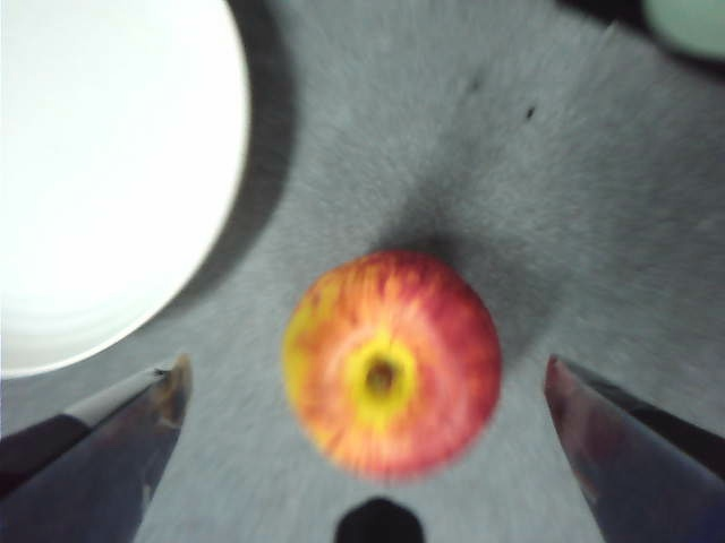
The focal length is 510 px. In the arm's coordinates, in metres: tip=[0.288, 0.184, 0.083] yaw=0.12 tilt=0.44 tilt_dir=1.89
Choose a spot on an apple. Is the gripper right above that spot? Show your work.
Apple: at (391, 362)
Spot straight below the gripper: (375, 362)
Offset right in the image ≈ 0.005 m
Offset up in the image ≈ 0.000 m
Image right, in the arm's axes = (cos(yaw), sin(yaw)) = (cos(0.12), sin(0.12)) = (0.993, 0.120)
Image up, in the arm's axes = (-sin(yaw), cos(yaw)) = (-0.120, 0.993)
Move = offset right × image right + offset up × image up = 0.005 × (0.993, 0.120) + 0.000 × (-0.120, 0.993) = (0.005, 0.001) m
New position = tip + move = (0.288, 0.184) + (0.005, 0.001) = (0.293, 0.185) m
Distance to move = √(0.005² + 0.001²) = 0.005 m
Lined up (within 0.02 m)? 0.005 < 0.02, so yes
